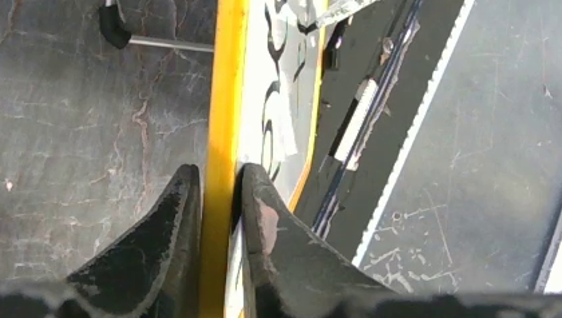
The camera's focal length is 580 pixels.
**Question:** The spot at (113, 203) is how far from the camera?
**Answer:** The estimated depth of the spot at (113, 203) from the camera is 33.6 cm.

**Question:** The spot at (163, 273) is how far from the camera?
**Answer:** The estimated depth of the spot at (163, 273) from the camera is 8.2 cm.

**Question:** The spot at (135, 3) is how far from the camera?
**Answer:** The estimated depth of the spot at (135, 3) from the camera is 31.8 cm.

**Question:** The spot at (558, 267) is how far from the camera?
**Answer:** The estimated depth of the spot at (558, 267) from the camera is 72.8 cm.

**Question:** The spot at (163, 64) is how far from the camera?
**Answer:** The estimated depth of the spot at (163, 64) from the camera is 33.8 cm.

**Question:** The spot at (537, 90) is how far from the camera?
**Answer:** The estimated depth of the spot at (537, 90) from the camera is 63.3 cm.

